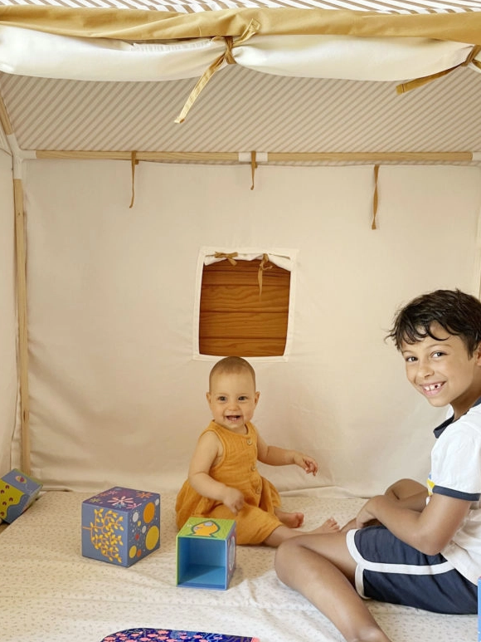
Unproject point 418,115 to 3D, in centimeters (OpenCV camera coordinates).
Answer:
(60, -69, 245)

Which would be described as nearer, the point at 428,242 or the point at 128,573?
the point at 128,573

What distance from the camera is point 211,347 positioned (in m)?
2.71

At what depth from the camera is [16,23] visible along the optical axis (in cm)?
150

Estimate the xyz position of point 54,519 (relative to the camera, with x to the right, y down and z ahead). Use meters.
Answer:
(-0.61, 0.65, 2.36)

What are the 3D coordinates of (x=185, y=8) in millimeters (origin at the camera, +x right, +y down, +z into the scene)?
(-116, -658, 1535)

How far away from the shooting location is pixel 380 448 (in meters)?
2.64

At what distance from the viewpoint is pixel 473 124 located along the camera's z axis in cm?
245

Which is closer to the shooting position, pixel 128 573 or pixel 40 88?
pixel 128 573

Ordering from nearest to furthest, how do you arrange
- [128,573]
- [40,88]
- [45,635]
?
1. [45,635]
2. [128,573]
3. [40,88]

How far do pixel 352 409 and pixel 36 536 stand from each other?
1.17 m

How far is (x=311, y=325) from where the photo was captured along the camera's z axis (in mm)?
2634

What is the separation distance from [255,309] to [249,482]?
0.68 metres

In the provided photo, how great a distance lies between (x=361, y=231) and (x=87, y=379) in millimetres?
1141

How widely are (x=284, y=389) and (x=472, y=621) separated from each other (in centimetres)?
112

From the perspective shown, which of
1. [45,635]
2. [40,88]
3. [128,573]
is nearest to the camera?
[45,635]

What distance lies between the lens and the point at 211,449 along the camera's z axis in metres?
2.25

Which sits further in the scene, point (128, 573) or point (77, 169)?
point (77, 169)

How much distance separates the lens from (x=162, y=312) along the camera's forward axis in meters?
2.66

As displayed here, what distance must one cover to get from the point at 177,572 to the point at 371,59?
4.41 feet

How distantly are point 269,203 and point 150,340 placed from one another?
665 millimetres

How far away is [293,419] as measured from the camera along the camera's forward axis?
8.68 feet

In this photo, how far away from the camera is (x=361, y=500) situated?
258cm
